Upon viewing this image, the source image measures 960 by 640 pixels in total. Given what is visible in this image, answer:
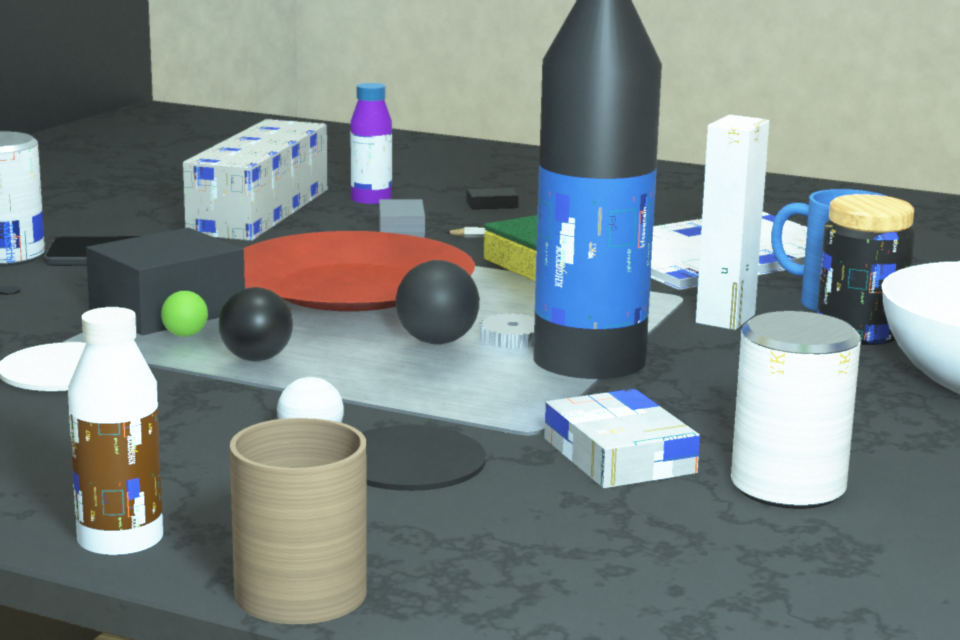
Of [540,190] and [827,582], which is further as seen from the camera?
[540,190]

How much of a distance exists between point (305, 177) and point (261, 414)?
587 millimetres

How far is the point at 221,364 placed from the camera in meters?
1.300

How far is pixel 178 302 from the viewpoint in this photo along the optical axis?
4.397ft

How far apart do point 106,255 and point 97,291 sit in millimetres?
39

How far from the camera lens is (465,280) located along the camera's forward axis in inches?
52.35

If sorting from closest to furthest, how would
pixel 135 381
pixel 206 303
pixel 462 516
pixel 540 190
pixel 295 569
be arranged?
pixel 295 569 < pixel 135 381 < pixel 462 516 < pixel 540 190 < pixel 206 303

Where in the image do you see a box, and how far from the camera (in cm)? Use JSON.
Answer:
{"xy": [621, 438], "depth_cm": 110.8}

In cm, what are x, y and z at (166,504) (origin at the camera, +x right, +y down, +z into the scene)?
(-19.6, 11.5, 106.6)

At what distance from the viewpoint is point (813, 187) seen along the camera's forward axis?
6.167 ft

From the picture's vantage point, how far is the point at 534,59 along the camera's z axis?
14.447 ft

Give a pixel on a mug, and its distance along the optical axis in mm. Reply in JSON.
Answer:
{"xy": [299, 519], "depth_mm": 904}

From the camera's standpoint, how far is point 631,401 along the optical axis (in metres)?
1.171

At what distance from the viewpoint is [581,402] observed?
1.167 metres

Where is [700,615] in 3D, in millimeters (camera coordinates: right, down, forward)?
(122, 163, 942)

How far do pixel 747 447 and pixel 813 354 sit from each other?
79mm

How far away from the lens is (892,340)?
4.544ft

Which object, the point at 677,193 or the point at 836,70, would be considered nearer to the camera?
the point at 677,193

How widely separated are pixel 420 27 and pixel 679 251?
10.204ft
